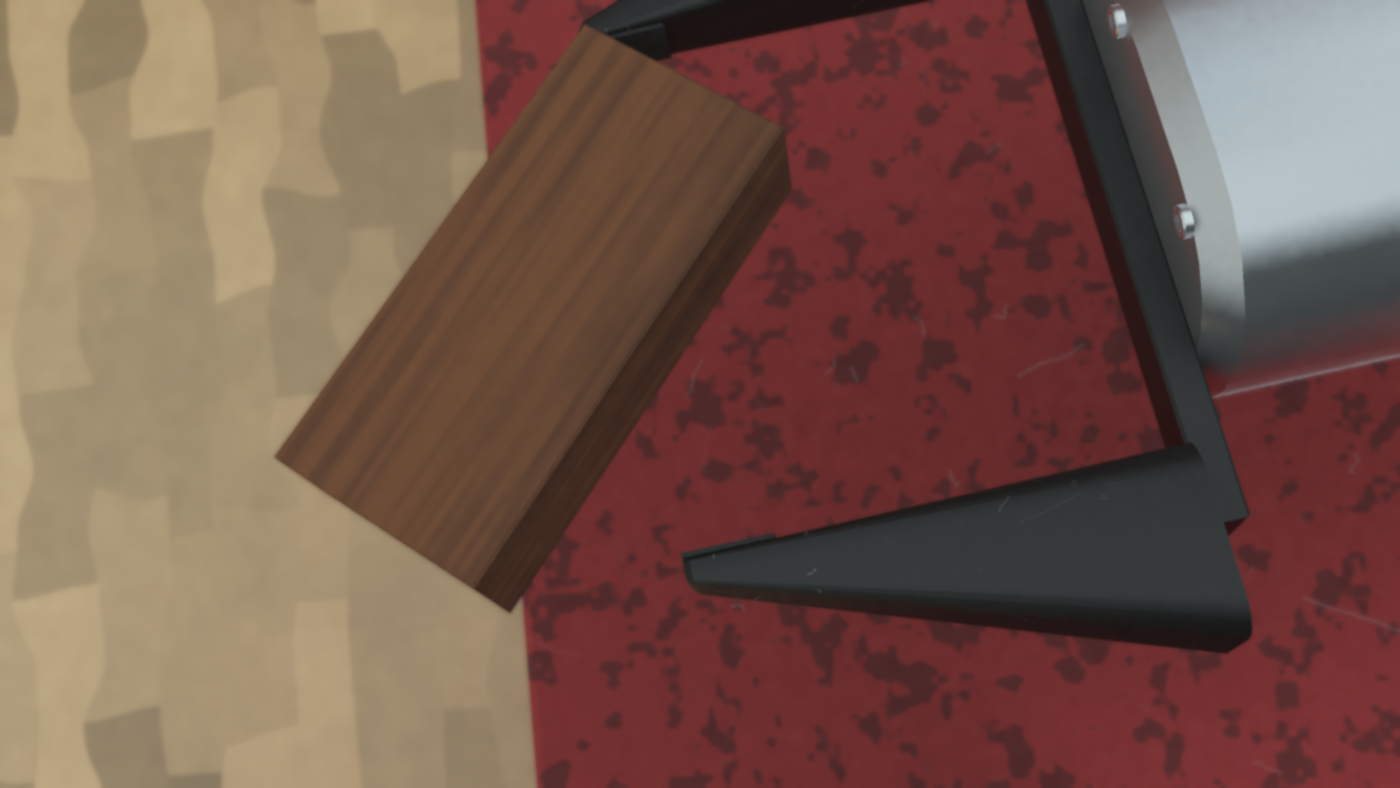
### the camera and the block @ (544,315) more than 400 mm apart? Return JSON.
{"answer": false}

### Where along the depth axis is the point at (1176,183), counting from the camera, in mm? A rough figure will do. Return JSON.
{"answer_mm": 217}

### How much greater is the camera distance to the point at (212,437) than to the point at (1222,173), in mm? A rough figure will do. Return JSON.
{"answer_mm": 847}

### I wonder if the point at (1366,676) is further away from the camera than the point at (369,433). Return JSON.
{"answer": true}

### Give an estimate of the distance between the point at (369,433) and the block @ (544,315). Measure in mm. A rough figure will do. Return JSON.
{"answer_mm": 32}

### the camera and the point at (525,341) more than 600 mm apart? Return JSON.
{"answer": false}

